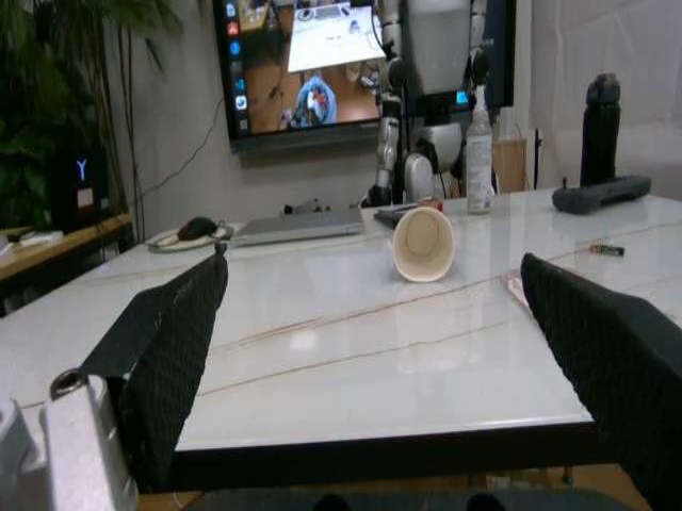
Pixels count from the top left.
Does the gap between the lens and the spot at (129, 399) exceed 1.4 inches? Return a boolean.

true

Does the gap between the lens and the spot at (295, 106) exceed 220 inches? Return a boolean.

false

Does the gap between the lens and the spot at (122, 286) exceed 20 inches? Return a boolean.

true

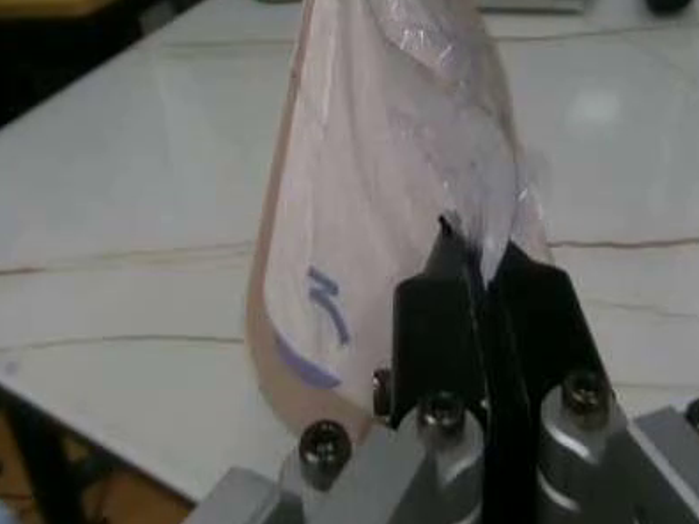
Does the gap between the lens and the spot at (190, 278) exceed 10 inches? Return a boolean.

true

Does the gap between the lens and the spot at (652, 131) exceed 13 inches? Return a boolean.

true

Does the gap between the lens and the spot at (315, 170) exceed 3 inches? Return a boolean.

true

